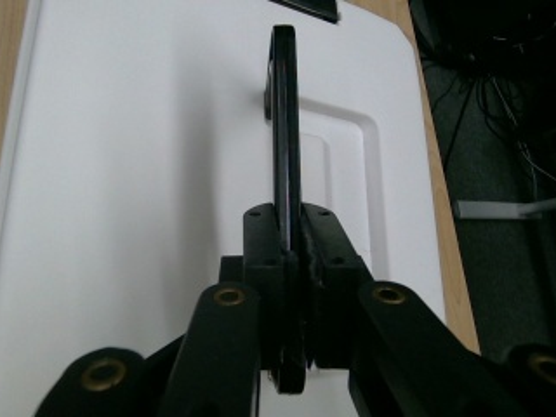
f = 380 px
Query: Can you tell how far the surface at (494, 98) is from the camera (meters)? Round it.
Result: That's 1.70 meters.
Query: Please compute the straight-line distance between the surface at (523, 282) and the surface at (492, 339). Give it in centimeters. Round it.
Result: I'd say 31 centimeters.
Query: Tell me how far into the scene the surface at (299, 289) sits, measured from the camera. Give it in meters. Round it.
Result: Maybe 0.09 meters.
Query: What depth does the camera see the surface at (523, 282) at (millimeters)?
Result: Its depth is about 1537 millimeters.
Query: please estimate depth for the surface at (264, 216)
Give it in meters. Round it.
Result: 0.11 meters or so.
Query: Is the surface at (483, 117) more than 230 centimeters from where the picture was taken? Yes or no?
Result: No.
